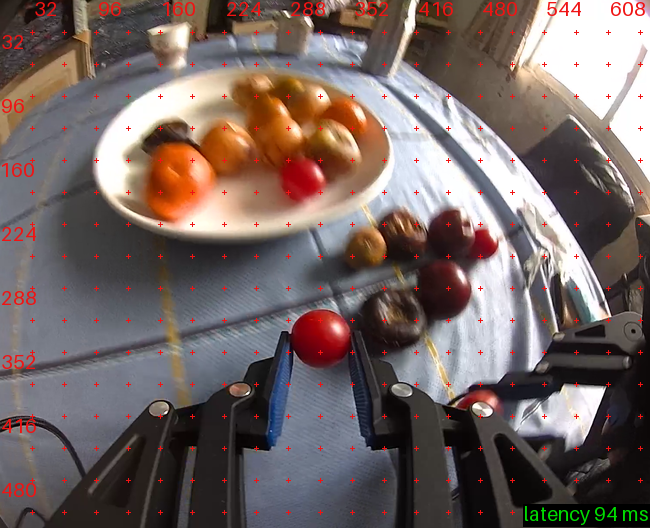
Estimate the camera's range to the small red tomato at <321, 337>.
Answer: 109mm
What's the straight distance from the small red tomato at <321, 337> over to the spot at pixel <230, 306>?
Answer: 70mm
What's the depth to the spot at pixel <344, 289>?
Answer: 174mm
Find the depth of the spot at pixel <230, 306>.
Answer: 152mm
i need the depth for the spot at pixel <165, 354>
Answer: 128mm
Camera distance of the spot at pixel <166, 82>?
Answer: 284mm
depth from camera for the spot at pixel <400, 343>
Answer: 141mm
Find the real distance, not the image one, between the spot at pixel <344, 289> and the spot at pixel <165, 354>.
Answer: 120mm
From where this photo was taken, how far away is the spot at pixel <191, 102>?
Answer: 229mm
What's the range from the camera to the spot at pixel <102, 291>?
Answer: 133mm
